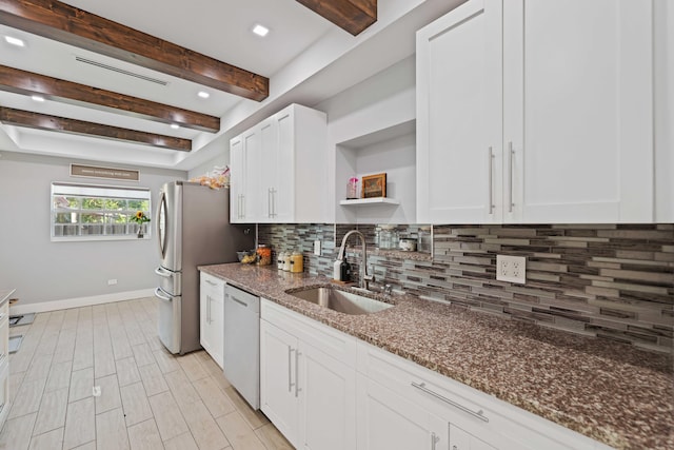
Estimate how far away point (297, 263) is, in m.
2.84
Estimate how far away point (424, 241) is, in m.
1.95
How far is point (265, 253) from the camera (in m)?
3.33
